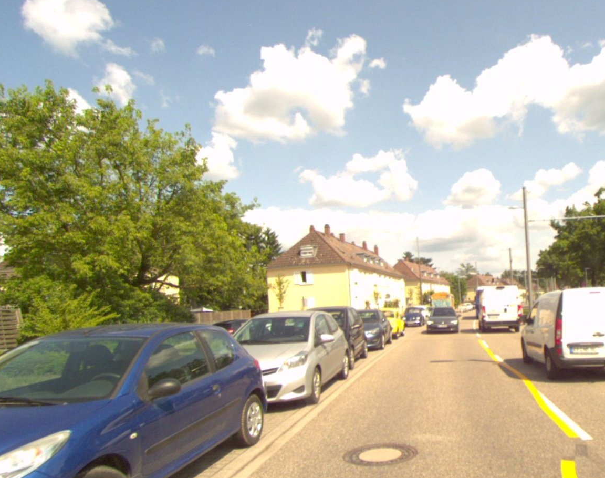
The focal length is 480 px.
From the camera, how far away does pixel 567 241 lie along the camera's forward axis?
2146 inches

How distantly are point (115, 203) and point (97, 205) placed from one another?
68 cm

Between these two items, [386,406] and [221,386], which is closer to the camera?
[221,386]

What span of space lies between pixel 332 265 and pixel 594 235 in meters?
26.4

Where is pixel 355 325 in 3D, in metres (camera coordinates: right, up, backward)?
(1.47, -2.34, -12.89)

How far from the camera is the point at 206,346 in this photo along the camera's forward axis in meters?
5.30

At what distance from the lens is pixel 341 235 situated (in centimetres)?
6138

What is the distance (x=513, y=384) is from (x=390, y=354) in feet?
23.3

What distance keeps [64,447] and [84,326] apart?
516 inches

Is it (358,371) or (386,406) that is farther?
(358,371)

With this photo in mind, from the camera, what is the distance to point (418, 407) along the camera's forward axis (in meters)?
7.29

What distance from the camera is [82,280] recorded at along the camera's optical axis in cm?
1786

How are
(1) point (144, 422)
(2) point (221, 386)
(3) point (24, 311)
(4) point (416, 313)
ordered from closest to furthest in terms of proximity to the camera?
1. (1) point (144, 422)
2. (2) point (221, 386)
3. (3) point (24, 311)
4. (4) point (416, 313)

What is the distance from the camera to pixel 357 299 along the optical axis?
53.3 m

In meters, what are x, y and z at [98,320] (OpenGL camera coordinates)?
(-6.43, -2.87, -18.21)

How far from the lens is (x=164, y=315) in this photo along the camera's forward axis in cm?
2010

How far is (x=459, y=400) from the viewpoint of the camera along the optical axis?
305 inches

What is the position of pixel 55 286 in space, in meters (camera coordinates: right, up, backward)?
(-7.29, -1.63, -17.52)

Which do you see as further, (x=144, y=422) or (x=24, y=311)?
(x=24, y=311)

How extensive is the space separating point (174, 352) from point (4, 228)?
16.2 m

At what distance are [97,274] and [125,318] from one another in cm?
171

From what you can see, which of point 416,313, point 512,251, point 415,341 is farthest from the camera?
point 512,251

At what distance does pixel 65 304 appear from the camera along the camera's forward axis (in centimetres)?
1576
